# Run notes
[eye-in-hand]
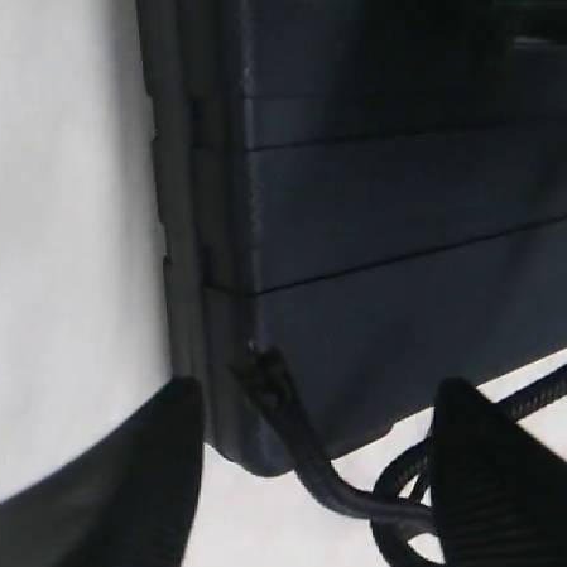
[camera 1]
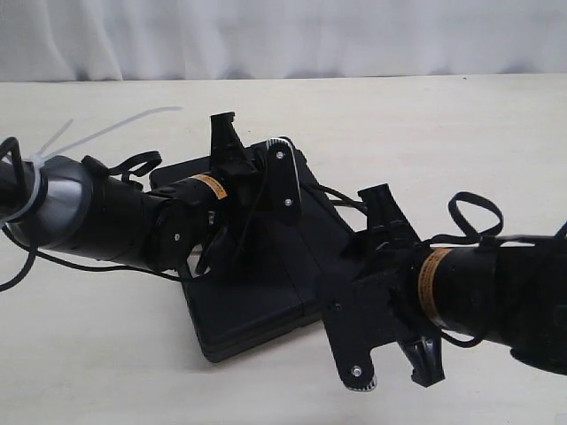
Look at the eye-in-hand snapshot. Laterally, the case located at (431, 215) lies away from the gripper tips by 4.0 centimeters right.
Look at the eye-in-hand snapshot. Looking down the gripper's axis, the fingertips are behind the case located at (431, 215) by 9.0 centimeters.
